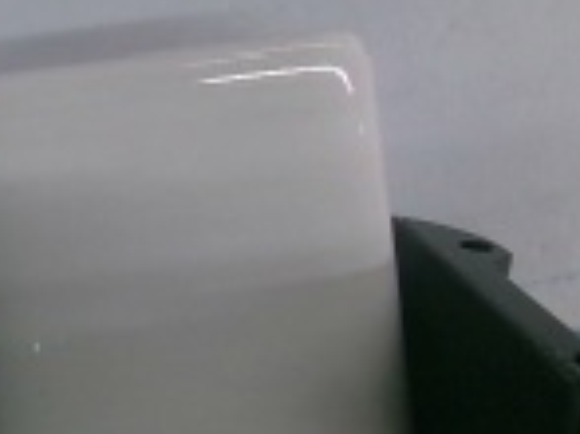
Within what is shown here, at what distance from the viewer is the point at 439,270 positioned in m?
0.085

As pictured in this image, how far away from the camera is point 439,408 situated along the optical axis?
8.5 cm

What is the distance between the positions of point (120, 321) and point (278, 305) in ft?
0.053

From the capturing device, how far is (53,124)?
8.4 centimetres

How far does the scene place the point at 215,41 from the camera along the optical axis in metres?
0.112

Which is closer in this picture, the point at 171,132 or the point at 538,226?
the point at 171,132

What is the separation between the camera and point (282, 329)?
0.082 metres

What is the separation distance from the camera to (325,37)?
0.301 feet

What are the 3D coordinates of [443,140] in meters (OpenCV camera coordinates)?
(0.019, -0.010, 0.119)

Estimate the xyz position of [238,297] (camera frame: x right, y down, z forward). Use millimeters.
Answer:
(-6, 8, 89)

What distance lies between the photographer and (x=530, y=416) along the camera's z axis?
73 mm

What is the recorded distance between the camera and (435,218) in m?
0.119

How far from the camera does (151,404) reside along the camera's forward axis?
3.42 inches

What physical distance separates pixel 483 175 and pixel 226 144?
4.4 cm

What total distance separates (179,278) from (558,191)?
58 millimetres

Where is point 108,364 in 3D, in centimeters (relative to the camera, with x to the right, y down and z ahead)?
(-1.8, 1.5, 8.6)

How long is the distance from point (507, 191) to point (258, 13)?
40 mm

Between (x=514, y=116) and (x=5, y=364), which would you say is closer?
(x=5, y=364)

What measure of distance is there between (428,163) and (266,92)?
0.115 feet

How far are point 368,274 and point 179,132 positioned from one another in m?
0.023

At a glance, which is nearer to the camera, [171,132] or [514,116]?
[171,132]
